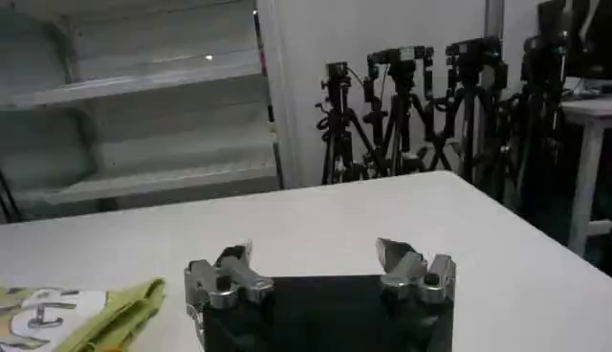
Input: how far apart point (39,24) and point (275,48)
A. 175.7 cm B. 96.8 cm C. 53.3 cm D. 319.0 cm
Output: B.
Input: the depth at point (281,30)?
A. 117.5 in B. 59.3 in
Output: B.
